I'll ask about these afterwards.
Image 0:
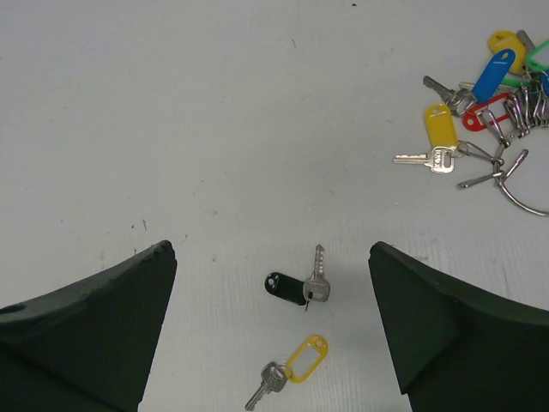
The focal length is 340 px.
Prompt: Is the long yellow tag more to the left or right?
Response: right

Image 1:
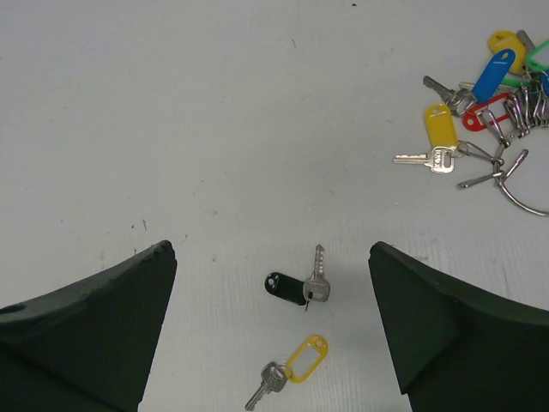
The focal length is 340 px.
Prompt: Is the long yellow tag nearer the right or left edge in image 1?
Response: right

